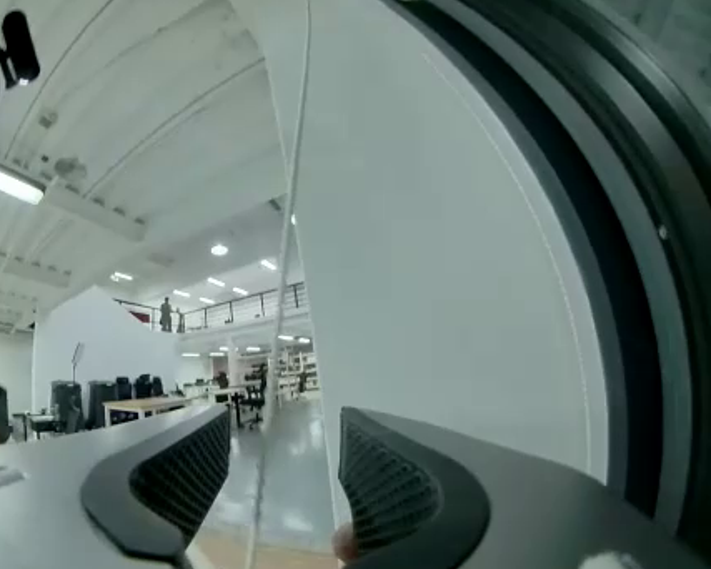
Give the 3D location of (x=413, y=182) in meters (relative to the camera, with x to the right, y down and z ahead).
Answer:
(0.056, -0.093, 0.230)

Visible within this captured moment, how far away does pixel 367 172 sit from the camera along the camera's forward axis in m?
0.242

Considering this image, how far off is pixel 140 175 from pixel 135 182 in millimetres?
90

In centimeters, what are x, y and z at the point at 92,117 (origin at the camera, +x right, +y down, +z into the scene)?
(-140.0, -100.8, 75.4)

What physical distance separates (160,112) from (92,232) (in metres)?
1.563

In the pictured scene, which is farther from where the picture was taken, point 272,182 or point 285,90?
point 272,182

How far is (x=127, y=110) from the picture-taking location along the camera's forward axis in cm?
85.4

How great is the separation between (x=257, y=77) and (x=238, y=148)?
0.524 metres

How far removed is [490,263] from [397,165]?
0.402 feet

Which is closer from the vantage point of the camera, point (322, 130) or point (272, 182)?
point (322, 130)

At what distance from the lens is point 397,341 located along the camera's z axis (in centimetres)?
20.9

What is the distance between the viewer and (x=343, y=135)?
10.17 inches

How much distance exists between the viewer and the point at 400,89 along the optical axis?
25.6cm

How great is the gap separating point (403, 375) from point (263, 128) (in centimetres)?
169.1

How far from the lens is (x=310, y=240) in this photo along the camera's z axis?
0.787 ft

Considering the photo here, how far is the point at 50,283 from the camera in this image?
1633mm

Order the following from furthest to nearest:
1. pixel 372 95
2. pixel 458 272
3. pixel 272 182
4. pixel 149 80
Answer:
pixel 272 182 > pixel 149 80 > pixel 372 95 > pixel 458 272

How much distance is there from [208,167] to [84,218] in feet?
3.708

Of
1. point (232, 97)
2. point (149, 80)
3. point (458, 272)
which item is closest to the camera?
point (458, 272)

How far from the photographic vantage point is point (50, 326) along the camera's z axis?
6.624ft

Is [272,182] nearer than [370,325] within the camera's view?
No

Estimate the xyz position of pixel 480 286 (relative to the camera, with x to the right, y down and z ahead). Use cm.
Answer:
(10.2, 0.2, 20.6)

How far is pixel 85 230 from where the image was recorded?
145.0 cm
